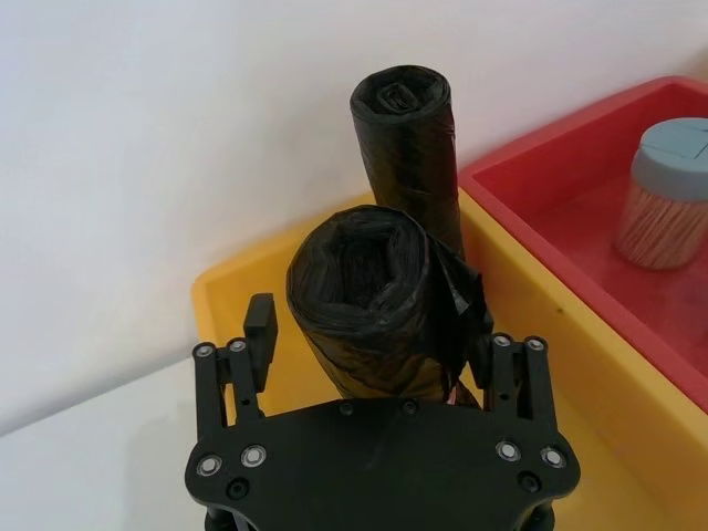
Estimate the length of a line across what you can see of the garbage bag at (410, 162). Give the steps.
Real span ~ 3.9 cm
Edges: (365, 167), (454, 158)
Apparent span = sqrt((454 - 365)**2 + (167 - 158)**2) = 89 px
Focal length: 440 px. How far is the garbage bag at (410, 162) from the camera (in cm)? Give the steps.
Depth = focal length * real span / apparent span = 440 * 3.9 / 89 = 19.3 cm
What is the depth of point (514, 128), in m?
0.298
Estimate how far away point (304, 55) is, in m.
0.218
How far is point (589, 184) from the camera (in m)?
0.333
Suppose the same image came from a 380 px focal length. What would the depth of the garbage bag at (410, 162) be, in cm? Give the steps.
Depth = focal length * real span / apparent span = 380 * 3.9 / 89 = 16.7 cm
